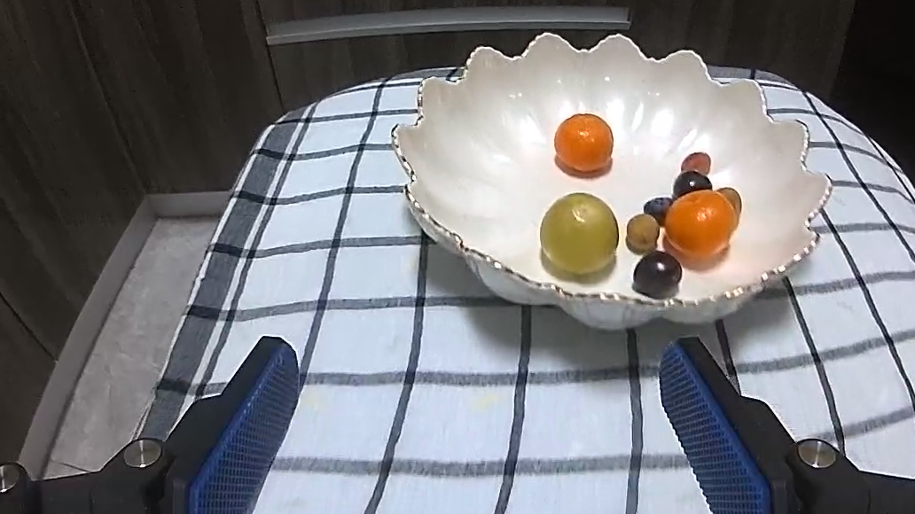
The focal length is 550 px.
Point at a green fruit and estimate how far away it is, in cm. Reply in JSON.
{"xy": [579, 235], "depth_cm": 30.9}
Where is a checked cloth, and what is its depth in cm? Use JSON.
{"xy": [450, 439], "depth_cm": 25.6}
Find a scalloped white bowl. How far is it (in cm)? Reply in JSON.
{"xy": [486, 128], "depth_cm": 41.9}
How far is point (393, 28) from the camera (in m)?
0.82
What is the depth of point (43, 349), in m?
0.67
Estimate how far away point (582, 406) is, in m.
0.27
